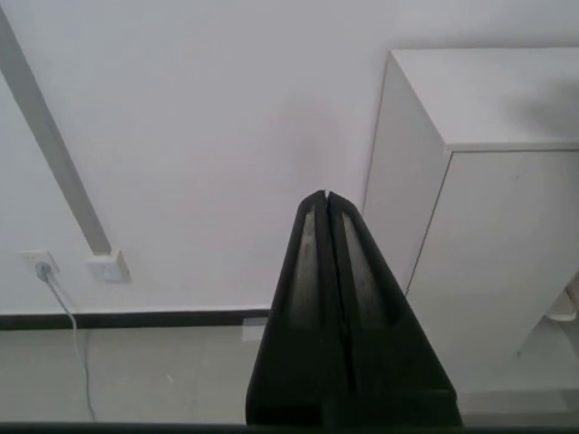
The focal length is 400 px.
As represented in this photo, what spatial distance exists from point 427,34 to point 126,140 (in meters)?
0.533

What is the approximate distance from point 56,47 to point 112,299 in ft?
2.114

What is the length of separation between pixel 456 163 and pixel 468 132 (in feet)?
0.119

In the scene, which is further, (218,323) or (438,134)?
(218,323)

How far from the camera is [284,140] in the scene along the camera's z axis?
2.353 ft

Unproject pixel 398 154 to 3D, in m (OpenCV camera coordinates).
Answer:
(0.157, -0.089, 0.567)

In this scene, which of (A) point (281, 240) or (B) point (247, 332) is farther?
(B) point (247, 332)

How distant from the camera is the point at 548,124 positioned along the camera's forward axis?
0.424 metres

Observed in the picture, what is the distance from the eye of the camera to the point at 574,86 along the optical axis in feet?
1.639

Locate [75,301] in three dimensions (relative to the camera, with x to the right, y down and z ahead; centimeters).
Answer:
(-55.8, 22.2, 102.7)

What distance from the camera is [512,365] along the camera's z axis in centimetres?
89.3

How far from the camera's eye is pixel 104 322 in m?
1.081

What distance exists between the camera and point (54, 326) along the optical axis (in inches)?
42.94

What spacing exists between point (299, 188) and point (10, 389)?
2.988 ft

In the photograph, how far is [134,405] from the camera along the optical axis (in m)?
0.975

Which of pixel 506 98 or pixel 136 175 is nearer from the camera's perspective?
pixel 506 98

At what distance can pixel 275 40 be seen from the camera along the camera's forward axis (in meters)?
0.600
